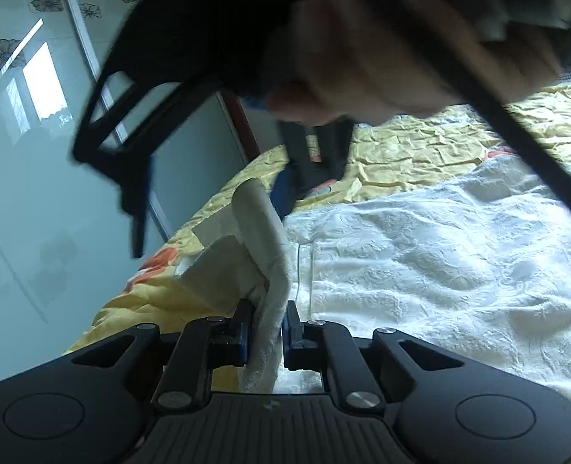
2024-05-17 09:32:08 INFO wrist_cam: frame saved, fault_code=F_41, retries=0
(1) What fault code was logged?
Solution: F_41
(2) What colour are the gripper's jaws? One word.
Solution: Black
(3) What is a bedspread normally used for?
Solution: It is used to cover a bed.
(4) Is the surface at 101,236 farther from the camera than the yellow bedspread near 425,154? Yes or no?
Solution: Yes
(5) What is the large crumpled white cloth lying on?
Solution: The patterned bedspread
(6) Tell me the distance between the camera and the surface at 59,221. Measure in cm. Number only.
Solution: 58.9
